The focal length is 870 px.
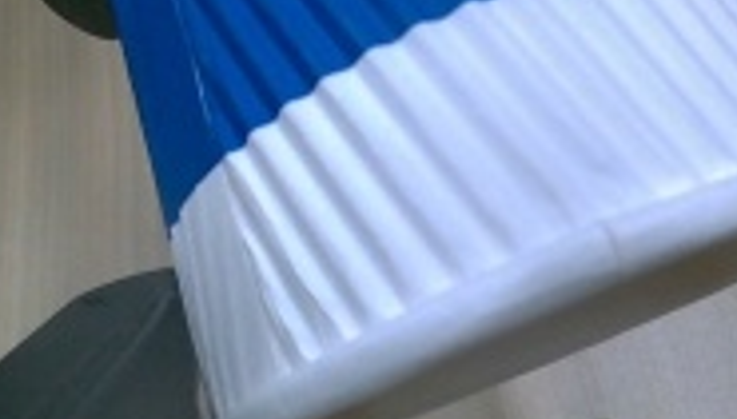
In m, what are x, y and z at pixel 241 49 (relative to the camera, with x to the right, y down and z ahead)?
(-0.010, -0.013, 0.072)

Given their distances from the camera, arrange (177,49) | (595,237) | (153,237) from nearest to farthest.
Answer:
(595,237)
(177,49)
(153,237)

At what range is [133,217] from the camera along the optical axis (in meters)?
0.22

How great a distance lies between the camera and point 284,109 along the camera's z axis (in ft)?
0.23

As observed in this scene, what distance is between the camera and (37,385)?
0.07 meters

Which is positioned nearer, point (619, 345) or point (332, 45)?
point (332, 45)

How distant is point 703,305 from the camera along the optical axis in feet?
0.59

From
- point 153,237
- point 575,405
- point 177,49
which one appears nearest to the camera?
point 177,49

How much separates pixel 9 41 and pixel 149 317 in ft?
0.69

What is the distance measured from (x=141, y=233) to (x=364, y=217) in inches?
6.49

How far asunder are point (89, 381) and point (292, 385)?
20mm

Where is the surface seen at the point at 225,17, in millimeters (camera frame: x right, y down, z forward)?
(-11, -15, 73)

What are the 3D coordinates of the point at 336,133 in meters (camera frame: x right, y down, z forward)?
(-0.002, -0.006, 0.066)

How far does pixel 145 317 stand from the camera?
8.4 centimetres

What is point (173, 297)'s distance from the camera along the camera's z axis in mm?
88

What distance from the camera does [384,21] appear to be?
67 mm

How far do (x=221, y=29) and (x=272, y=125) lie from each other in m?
0.01

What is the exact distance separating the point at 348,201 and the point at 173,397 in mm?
34

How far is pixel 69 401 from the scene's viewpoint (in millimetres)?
72

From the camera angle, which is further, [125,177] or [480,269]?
[125,177]

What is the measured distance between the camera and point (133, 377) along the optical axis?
0.08 metres

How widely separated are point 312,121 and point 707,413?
13.2 centimetres
